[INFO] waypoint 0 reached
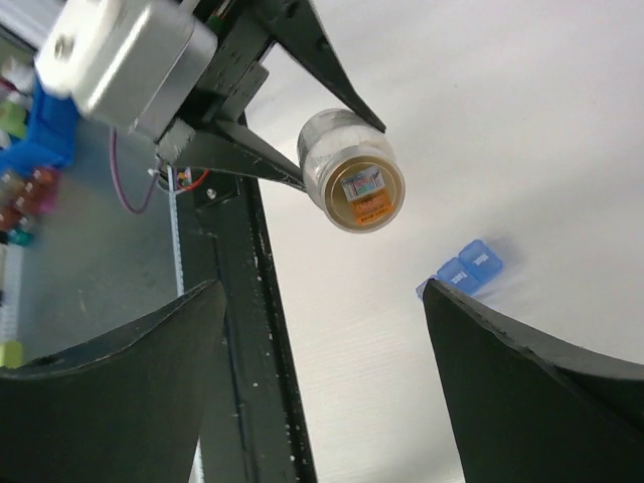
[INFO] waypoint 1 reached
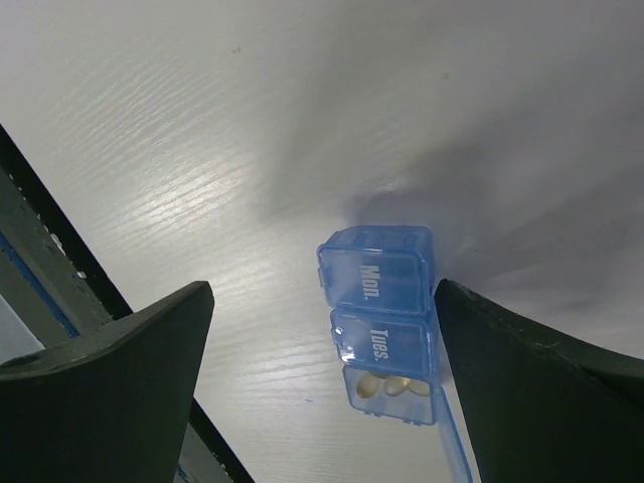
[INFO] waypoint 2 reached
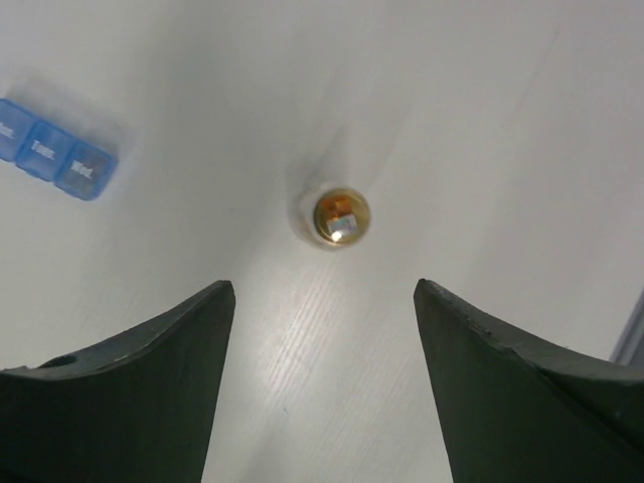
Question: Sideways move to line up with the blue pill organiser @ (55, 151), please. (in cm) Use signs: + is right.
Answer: -19.4

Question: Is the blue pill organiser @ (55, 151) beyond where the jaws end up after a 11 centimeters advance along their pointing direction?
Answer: yes

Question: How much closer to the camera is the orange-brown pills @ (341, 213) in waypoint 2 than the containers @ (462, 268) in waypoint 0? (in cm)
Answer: 15.4

